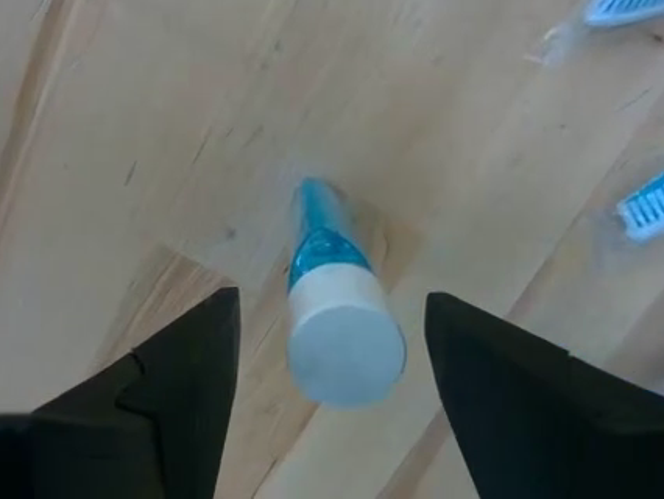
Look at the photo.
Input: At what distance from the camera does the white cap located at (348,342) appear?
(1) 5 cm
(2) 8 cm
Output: (2) 8 cm
